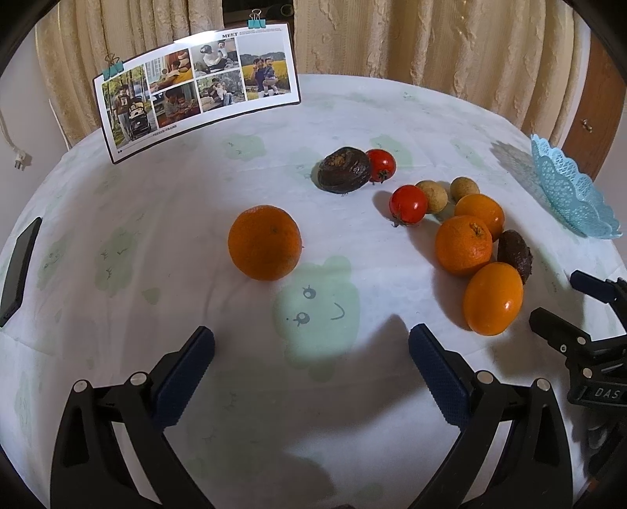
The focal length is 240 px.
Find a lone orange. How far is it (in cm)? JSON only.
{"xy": [265, 243], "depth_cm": 11.4}
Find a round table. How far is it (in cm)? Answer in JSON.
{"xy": [353, 392], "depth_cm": 10.0}
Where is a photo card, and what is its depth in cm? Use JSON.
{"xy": [196, 88], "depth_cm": 24.2}
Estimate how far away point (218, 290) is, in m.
0.13
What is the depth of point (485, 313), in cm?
9.8
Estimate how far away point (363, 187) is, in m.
0.19
